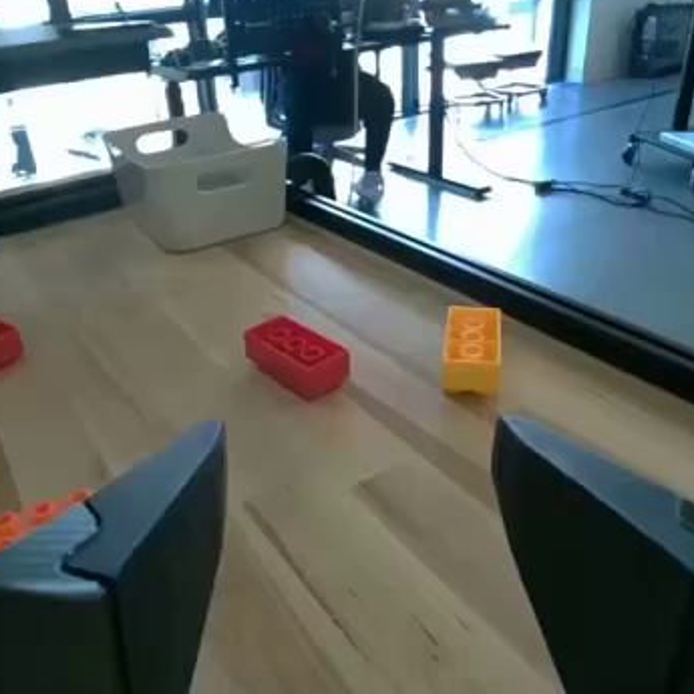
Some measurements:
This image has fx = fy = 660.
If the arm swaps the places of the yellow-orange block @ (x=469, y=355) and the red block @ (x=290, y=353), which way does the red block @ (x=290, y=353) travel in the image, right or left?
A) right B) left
A) right
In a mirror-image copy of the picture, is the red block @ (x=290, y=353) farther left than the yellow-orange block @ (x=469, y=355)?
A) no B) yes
A) no
